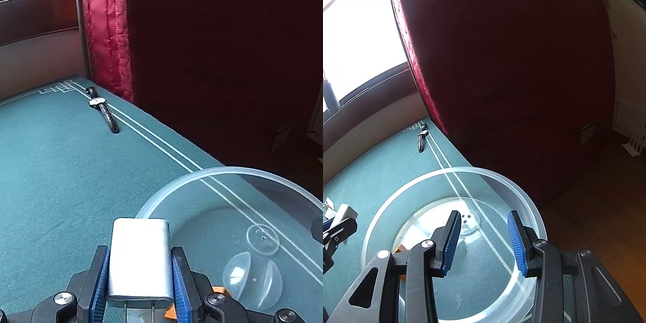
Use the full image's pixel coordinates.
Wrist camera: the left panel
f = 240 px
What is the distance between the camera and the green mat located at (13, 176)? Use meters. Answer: 0.259 meters or so.
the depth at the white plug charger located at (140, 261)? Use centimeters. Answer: The white plug charger located at (140, 261) sits about 9.9 centimeters away.
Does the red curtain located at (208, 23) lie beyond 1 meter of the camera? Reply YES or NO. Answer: NO
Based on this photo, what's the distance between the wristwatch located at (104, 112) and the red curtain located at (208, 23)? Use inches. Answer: Just about 11.8 inches.
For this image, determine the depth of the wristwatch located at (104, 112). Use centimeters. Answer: The depth is 36.5 centimeters.
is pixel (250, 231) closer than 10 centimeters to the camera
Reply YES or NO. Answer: NO
